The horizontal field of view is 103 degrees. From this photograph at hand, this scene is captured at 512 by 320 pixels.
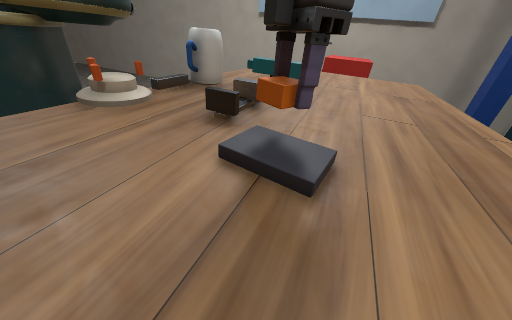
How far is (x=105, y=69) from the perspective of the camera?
5.08m

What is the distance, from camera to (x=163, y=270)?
15.1 cm

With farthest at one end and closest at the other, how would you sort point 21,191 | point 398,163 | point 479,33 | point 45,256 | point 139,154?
point 479,33 > point 398,163 > point 139,154 > point 21,191 > point 45,256

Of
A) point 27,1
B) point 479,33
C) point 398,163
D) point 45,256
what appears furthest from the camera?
point 479,33

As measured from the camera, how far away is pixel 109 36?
4.75 m

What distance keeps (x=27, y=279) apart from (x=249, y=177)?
0.20m

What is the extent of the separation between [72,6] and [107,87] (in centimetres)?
23.0

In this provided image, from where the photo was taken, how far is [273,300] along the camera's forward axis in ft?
0.46

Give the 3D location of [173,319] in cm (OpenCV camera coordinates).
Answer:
(-5.0, 9.8, 12.6)

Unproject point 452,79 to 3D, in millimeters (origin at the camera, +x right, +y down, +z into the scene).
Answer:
(2682, -1099, 2809)

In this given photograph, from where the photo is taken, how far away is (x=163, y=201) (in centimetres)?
21.1

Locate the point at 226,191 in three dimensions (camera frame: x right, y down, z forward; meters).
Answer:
(-0.033, 0.036, 0.232)

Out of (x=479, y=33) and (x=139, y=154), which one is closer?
(x=139, y=154)

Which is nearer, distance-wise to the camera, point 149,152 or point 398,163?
point 149,152

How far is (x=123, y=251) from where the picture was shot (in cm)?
16.1

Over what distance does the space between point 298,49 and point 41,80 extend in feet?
11.49

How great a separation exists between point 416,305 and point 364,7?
367.5 cm

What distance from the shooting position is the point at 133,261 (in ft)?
0.51

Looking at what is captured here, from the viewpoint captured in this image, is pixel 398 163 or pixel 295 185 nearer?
pixel 295 185

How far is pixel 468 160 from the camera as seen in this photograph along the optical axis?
0.36 meters

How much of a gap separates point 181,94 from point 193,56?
166 mm

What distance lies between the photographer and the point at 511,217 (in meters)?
0.24

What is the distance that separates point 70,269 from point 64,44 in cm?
76.7
